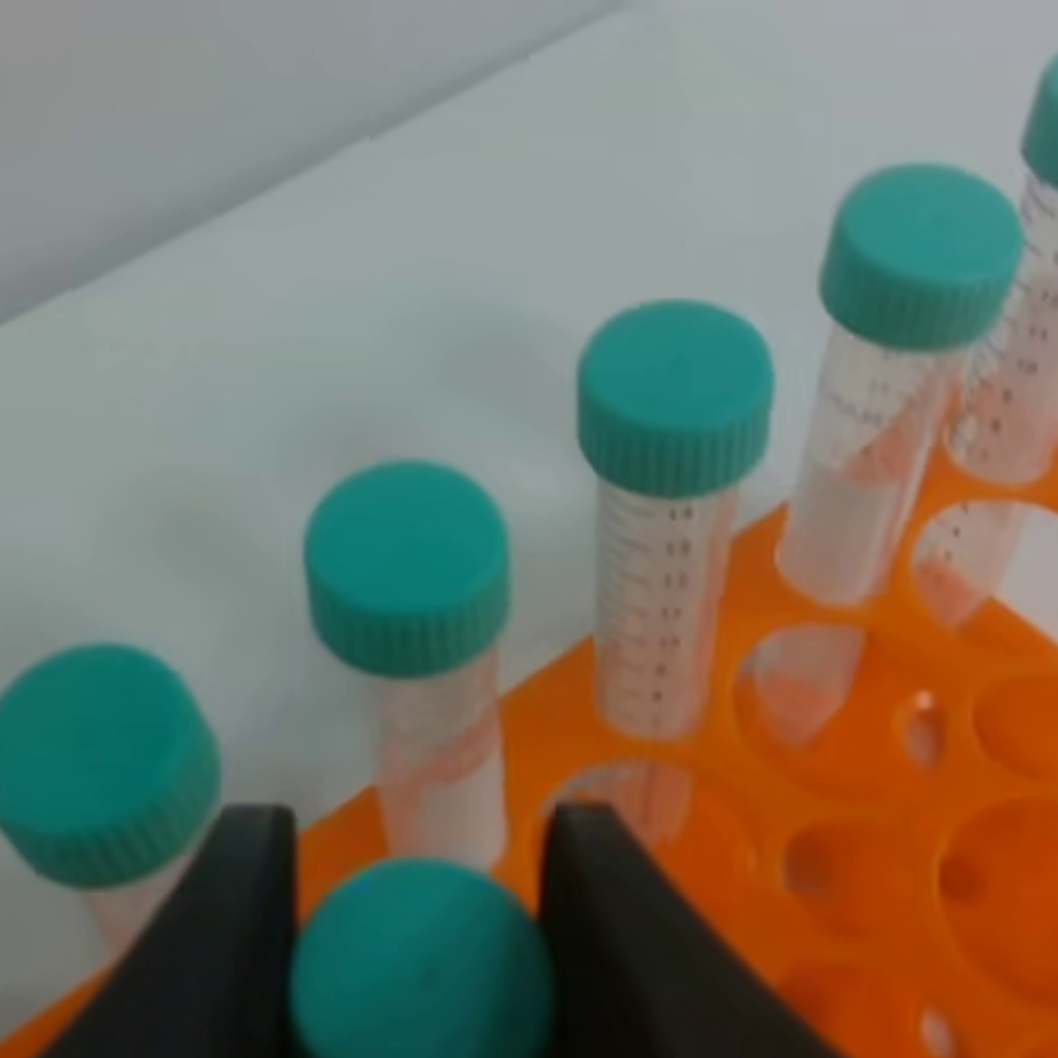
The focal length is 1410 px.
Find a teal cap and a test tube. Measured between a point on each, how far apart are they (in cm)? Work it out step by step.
Teal cap: pixel (419, 989), depth ~ 10.5 cm
Test tube: pixel (677, 373), depth ~ 15.0 cm
Offset in the image plane ~ 5.9 cm
Depth offset = 15.0 - 10.5 = 4.5 cm
Straight-line distance = sqrt(offset in the image plane**2 + depth offset**2) = sqrt(5.9**2 + 4.5**2) = 7.4 cm
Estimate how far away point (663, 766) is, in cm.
19.8
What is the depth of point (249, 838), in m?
0.11
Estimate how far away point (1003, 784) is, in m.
0.20
